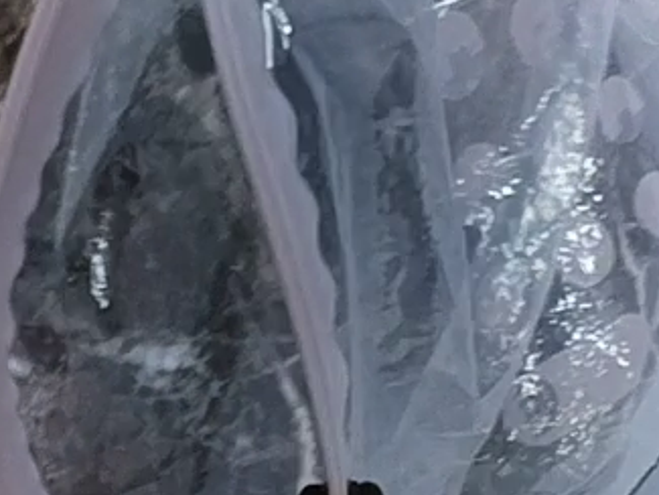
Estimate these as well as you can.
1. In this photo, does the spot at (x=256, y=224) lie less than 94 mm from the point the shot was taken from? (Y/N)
N
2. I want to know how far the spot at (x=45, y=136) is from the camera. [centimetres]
14.0 cm
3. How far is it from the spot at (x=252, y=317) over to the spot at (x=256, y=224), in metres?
0.024 m
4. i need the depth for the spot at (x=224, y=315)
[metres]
0.174 m
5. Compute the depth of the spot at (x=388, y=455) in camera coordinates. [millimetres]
208 mm
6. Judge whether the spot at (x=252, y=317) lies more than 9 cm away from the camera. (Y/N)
Y
